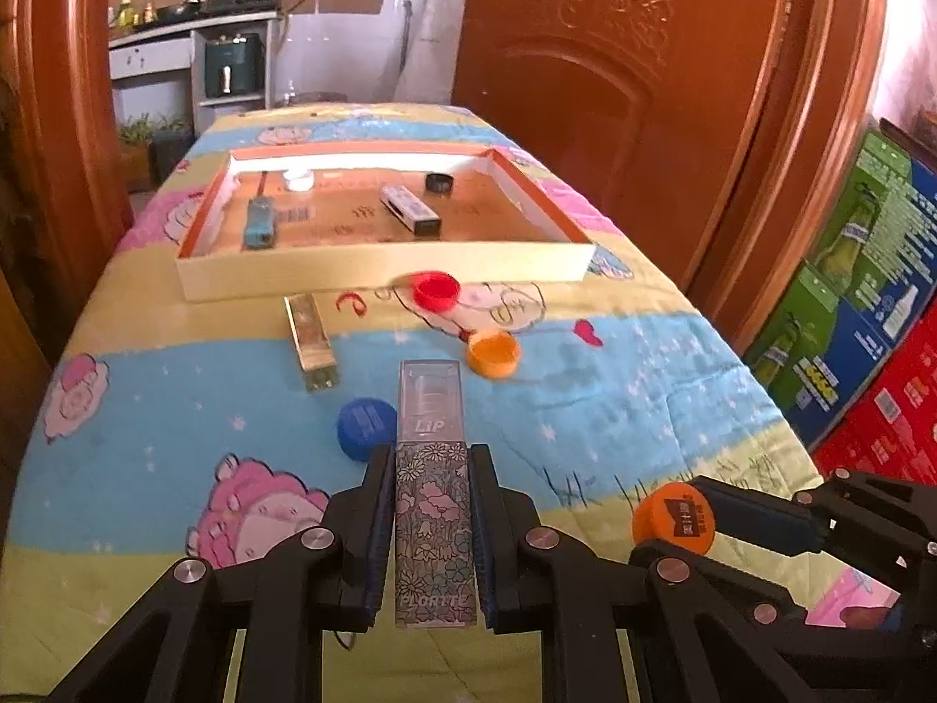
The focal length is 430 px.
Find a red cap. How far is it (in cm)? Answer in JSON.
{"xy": [435, 292], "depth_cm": 28.6}
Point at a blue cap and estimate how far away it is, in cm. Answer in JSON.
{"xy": [366, 423], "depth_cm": 19.0}
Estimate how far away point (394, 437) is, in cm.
18.8
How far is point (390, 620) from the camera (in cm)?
13.8
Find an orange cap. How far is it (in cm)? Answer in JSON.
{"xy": [493, 354], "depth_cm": 24.1}
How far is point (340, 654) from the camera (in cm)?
12.5
